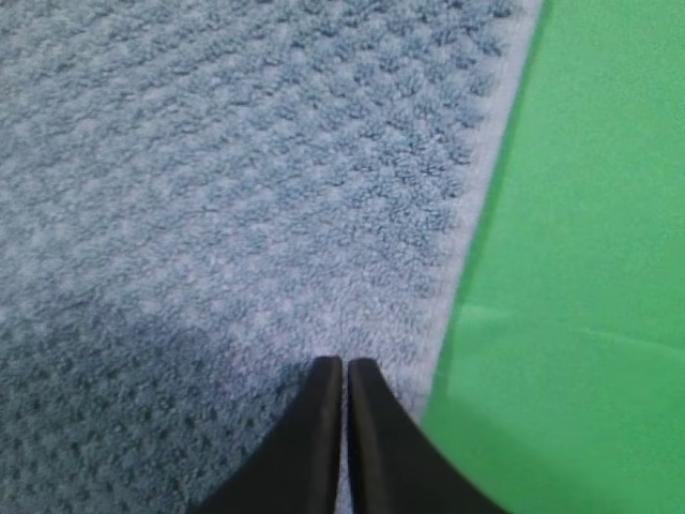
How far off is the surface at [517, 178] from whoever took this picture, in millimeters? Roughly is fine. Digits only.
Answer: 144
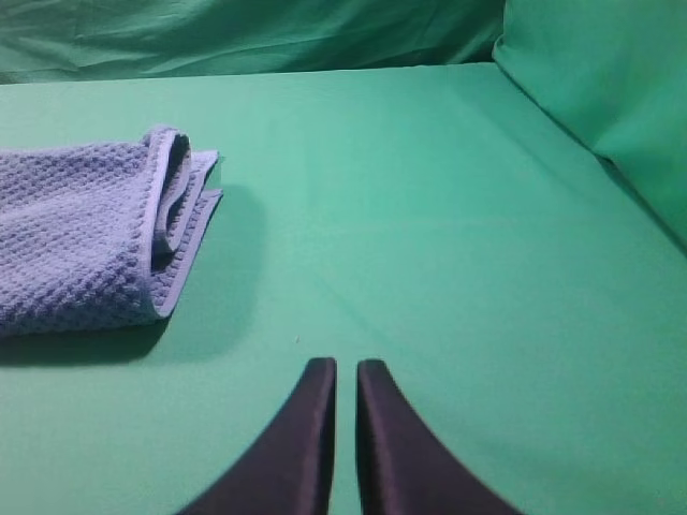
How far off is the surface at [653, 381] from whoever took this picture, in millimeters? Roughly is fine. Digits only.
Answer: 313
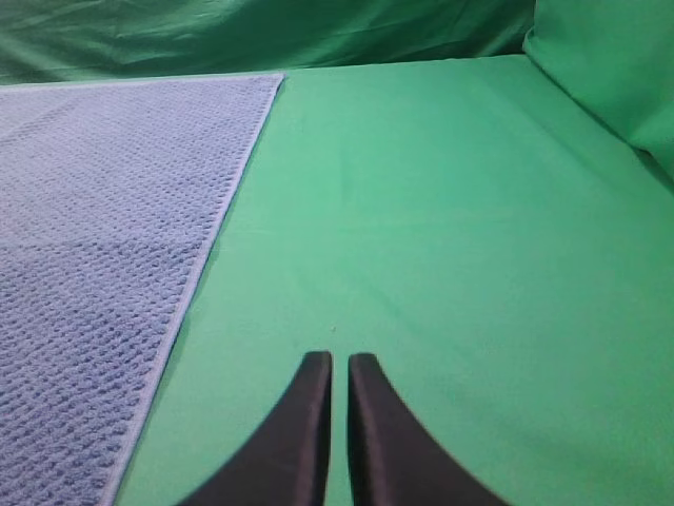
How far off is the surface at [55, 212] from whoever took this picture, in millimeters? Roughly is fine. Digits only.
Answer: 452
